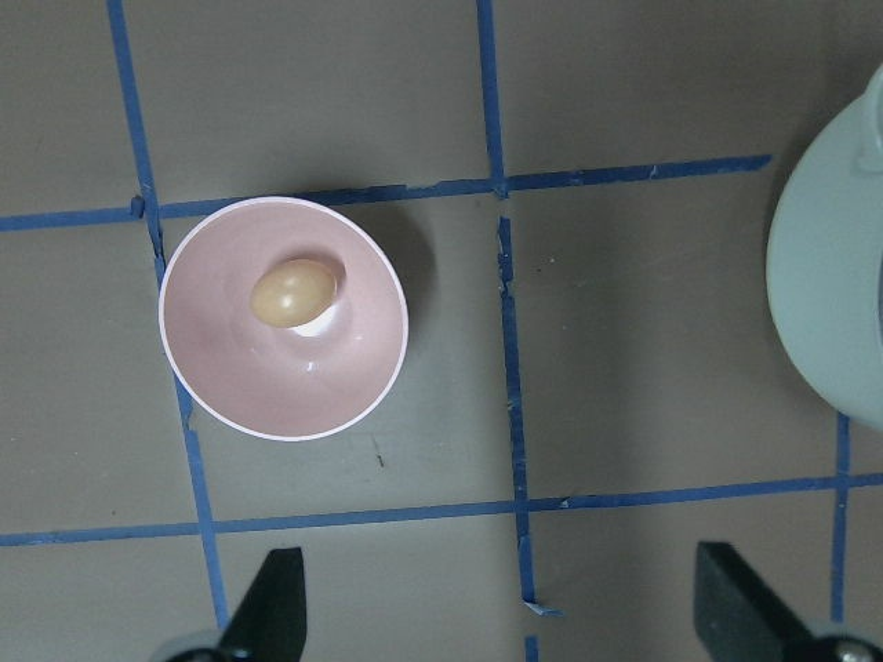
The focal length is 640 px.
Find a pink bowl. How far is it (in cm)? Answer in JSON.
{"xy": [301, 382], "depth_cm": 42.9}
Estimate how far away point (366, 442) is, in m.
0.466
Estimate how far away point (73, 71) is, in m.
0.415
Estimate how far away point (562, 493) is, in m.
0.469
